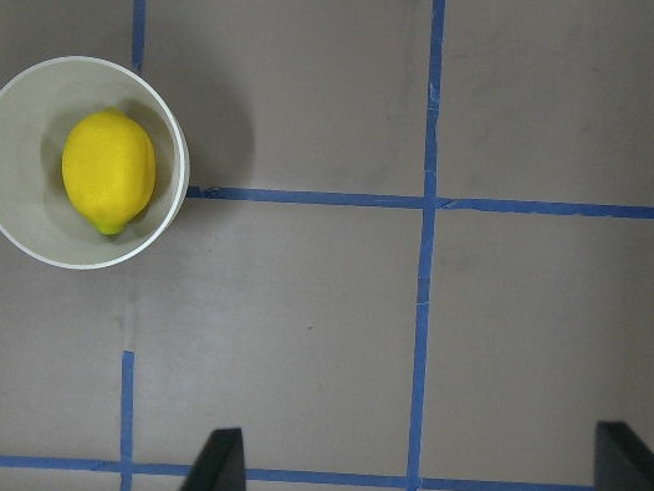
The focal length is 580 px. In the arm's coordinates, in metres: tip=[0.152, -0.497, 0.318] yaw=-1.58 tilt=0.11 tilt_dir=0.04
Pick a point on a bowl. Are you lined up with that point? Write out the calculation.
Bowl: pixel (29, 118)
Going straight down, the gripper lands at: (392, 300)
Gap right in the image ≈ -0.271 m
Gap up in the image ≈ 0.150 m
Image right, in the arm's axes = (cos(yaw), sin(yaw)) = (cos(-1.58), sin(-1.58)) = (-0.009, -1.000)
Image up, in the arm's axes = (-sin(yaw), cos(yaw)) = (1.000, -0.009)
Move = gap right × image right + gap up × image up = -0.271 × (-0.009, -1.000) + 0.150 × (1.000, -0.009) = (0.152, 0.270) m
New position = tip + move = (0.152, -0.497) + (0.152, 0.270) = (0.304, -0.227) m
Length of the move = √(0.152² + 0.270²) = 0.310 m
Lined up (within 0.02 m)? 0.310 ≥ 0.02, so no
